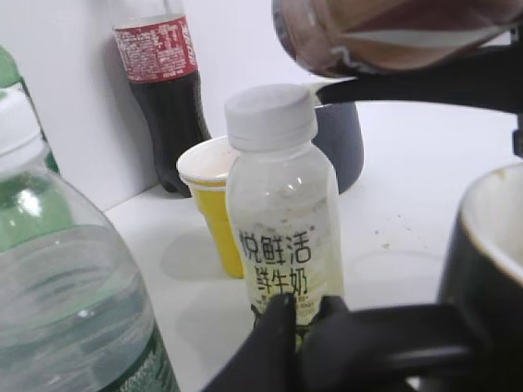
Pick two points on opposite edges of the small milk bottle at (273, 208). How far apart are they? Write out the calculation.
True span ≈ 5.2 cm
Edge pixels: (228, 211), (337, 204)
Span in the image = sqrt((337 - 228)^2 + (211 - 204)^2) = 109 px
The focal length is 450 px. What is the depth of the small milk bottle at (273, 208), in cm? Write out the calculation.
Distance from the camera = focal length * true span / span in the image = 450 * 5.2 / 109 = 21.5 cm
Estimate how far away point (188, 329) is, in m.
0.285
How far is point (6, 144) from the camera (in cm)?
12.6
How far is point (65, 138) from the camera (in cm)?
40.0
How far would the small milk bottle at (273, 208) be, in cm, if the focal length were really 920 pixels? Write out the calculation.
Distance from the camera = focal length * true span / span in the image = 920 * 5.2 / 109 = 43.9 cm
